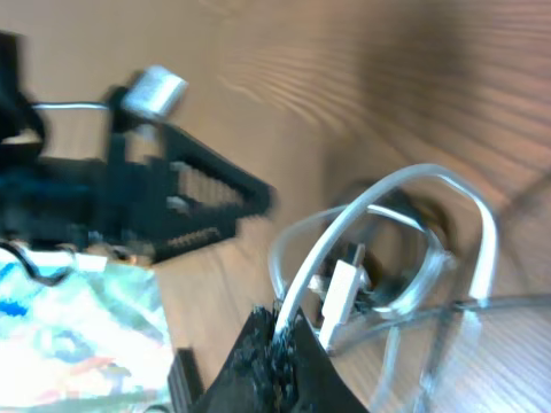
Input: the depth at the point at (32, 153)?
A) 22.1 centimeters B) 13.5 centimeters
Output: A)
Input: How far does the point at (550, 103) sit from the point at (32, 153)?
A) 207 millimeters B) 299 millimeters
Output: B)
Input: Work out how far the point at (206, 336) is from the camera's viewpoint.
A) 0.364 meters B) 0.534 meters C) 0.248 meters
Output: B)
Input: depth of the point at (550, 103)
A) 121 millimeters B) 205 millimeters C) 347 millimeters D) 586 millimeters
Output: B)
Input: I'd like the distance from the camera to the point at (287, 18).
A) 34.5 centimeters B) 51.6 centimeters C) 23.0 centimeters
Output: B)
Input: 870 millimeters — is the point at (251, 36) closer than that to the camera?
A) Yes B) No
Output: A)
